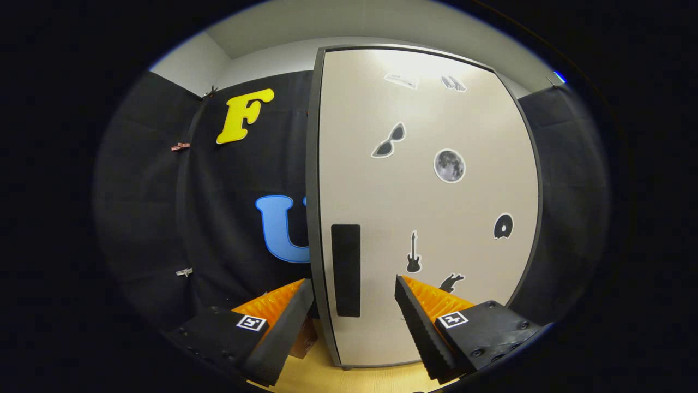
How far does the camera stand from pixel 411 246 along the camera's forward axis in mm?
204

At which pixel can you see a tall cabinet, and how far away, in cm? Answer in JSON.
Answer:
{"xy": [431, 207], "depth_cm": 20.1}

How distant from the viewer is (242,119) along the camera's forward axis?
61.0 centimetres

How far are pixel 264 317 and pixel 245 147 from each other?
76.3cm

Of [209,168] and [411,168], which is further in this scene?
[209,168]

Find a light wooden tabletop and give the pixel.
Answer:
[349,376]

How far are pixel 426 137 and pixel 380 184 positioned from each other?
92 millimetres

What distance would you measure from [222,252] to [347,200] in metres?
0.771

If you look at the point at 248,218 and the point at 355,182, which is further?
the point at 248,218

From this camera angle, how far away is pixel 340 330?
215 mm

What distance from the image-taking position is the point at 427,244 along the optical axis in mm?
203

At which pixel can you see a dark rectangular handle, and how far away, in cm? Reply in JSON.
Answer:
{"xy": [346, 270], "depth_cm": 20.7}

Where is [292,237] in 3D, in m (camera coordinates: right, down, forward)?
(-0.237, 0.147, 0.648)

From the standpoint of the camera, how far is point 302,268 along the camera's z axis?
65.3 cm

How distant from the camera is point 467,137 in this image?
19.2cm

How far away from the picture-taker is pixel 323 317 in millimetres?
211

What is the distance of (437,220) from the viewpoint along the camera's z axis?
201mm

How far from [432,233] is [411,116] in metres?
0.173

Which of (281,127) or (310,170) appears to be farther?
(281,127)

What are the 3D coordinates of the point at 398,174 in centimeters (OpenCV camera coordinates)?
(5.2, -3.9, 20.2)
